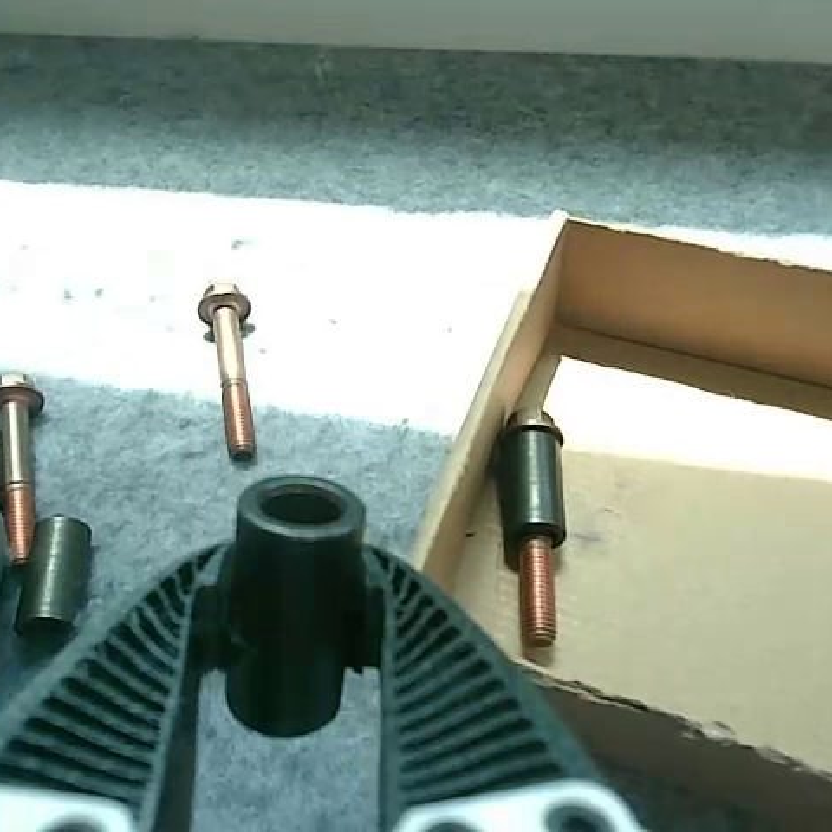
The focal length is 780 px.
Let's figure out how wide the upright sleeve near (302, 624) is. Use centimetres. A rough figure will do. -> Around 2 cm, I'd say.
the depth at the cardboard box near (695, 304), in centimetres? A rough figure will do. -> 27 cm from the camera.
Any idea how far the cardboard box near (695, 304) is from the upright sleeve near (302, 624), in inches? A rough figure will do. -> Approximately 8 in.
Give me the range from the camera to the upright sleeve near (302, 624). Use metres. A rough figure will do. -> Looks like 0.11 m.
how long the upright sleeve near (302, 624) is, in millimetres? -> 38 mm end to end.
